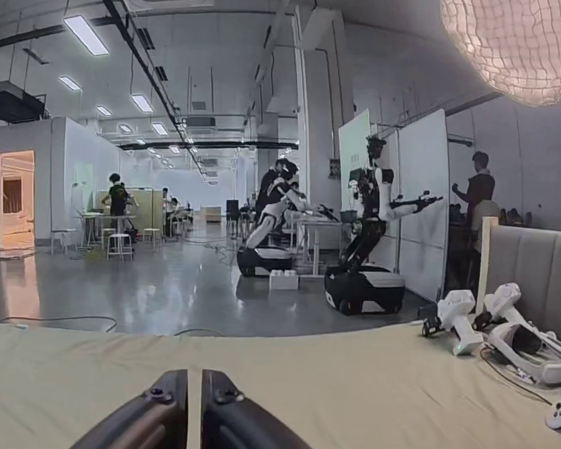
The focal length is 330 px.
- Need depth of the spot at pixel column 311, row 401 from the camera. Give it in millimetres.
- 630 millimetres
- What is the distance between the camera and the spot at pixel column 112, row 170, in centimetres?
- 657.1 centimetres
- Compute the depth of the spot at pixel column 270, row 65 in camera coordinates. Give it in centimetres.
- 669.0 centimetres
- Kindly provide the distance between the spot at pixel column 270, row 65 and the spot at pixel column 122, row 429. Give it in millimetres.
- 7523 millimetres
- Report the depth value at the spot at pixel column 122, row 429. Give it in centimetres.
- 6.3 centimetres
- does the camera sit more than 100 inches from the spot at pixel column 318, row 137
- Yes
